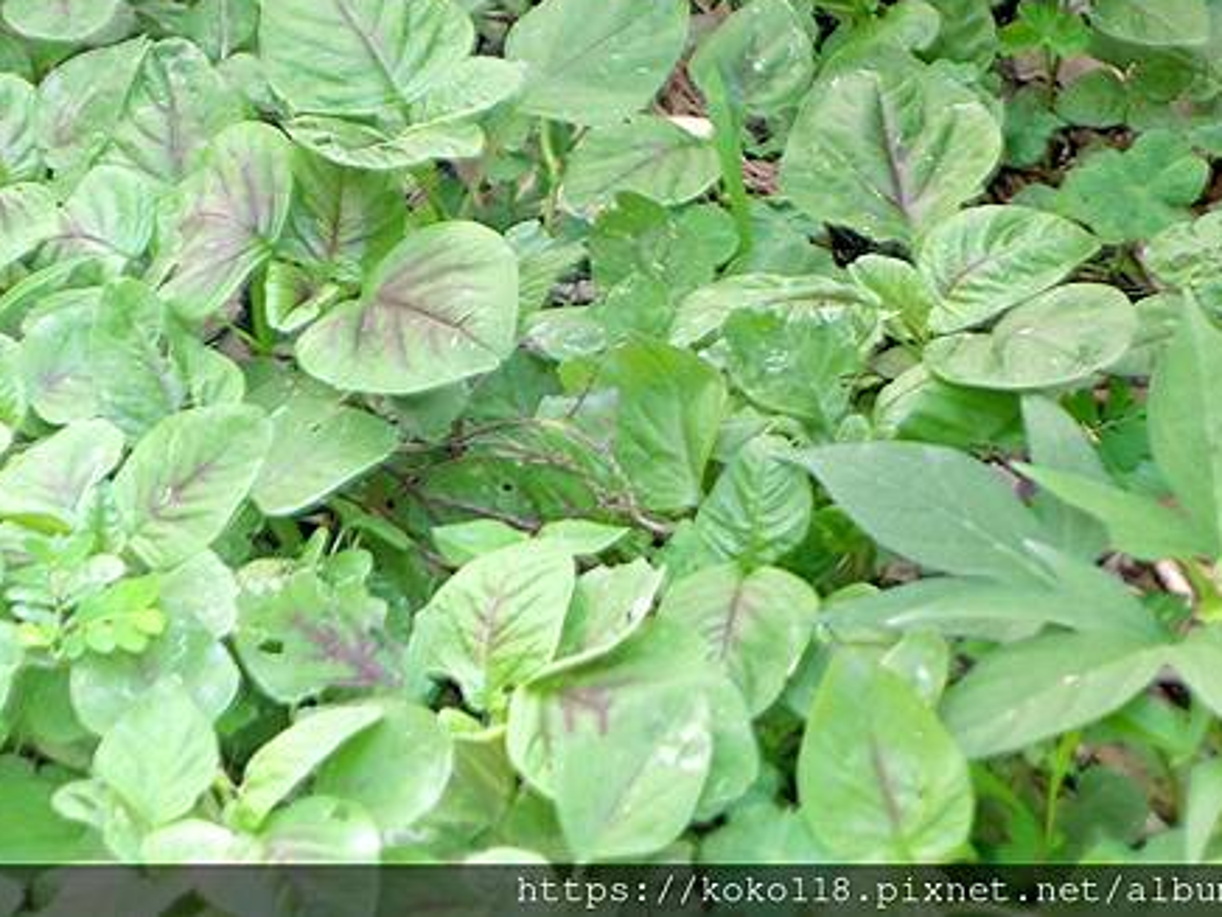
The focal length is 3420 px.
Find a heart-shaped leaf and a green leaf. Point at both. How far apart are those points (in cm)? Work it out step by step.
Heart-shaped leaf: pixel (421, 315), depth ≈ 88.7 cm
Green leaf: pixel (931, 506), depth ≈ 81.1 cm
Gap in the image plane ≈ 12.9 cm
Depth gap = 88.7 - 81.1 = 7.6 cm
Straight-line distance = √(gap in the image plane² + depth gap²) = √(12.9² + 7.6²) = 15.0 cm
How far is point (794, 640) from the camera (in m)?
0.814
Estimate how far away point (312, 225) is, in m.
0.926
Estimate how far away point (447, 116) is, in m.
0.920
